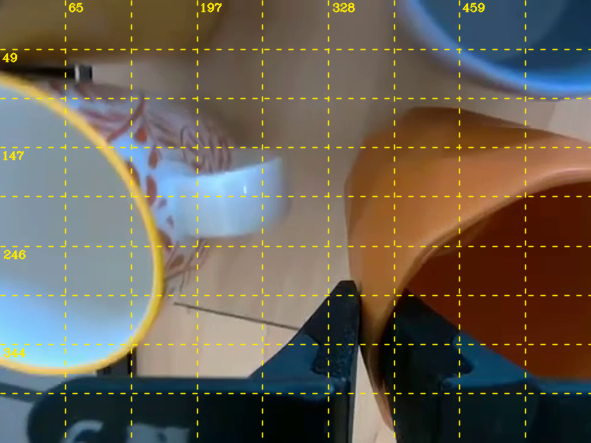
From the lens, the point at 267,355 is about 11.1 in away.
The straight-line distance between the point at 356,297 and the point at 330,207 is 4.3 in.
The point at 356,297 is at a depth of 3.6 in.
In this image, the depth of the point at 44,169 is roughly 4.2 in.
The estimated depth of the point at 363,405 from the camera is 11.1 in.
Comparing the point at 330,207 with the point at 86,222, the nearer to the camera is the point at 86,222.
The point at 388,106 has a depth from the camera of 7.0 in.
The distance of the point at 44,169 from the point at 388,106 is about 5.3 in.
